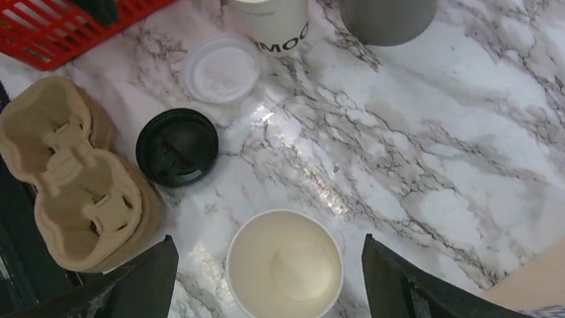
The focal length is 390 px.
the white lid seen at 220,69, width roughly 91 millimetres
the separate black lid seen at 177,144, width roughly 92 millimetres
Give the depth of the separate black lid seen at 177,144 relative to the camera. roughly 438 millimetres
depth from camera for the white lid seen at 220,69 roughly 455 millimetres
